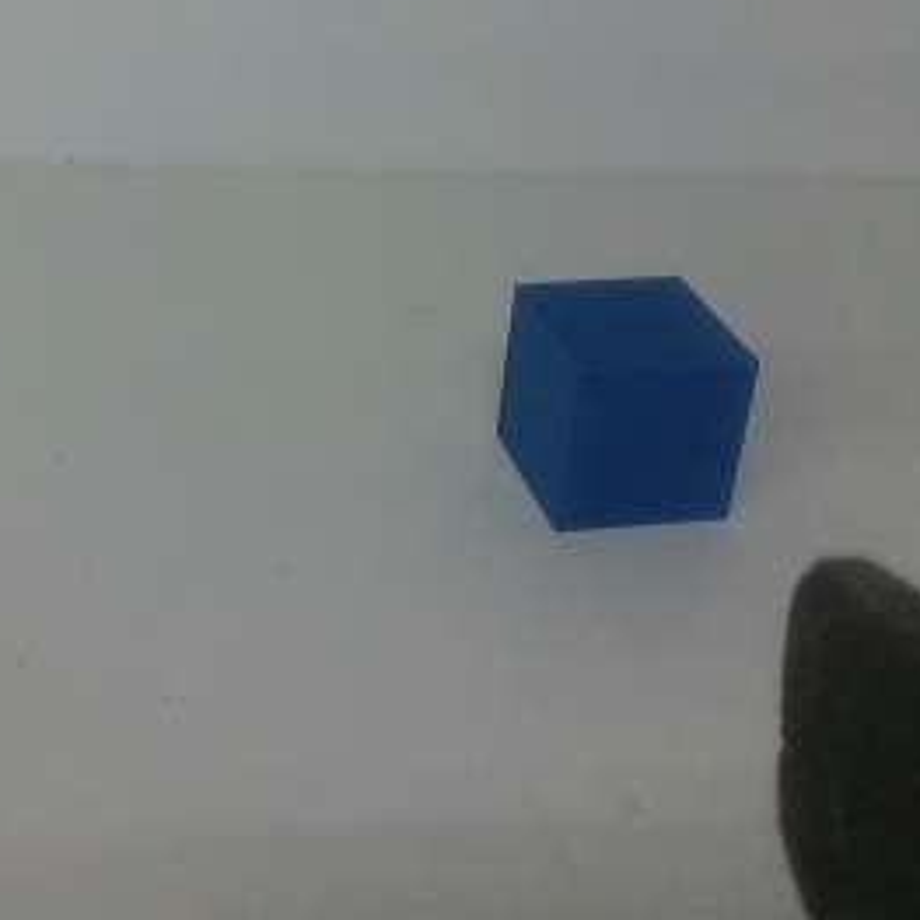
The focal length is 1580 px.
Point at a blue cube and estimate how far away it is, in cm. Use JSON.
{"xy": [631, 376], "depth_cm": 41.8}
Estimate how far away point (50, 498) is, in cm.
45.4
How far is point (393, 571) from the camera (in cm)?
42.9
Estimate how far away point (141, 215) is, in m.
0.636
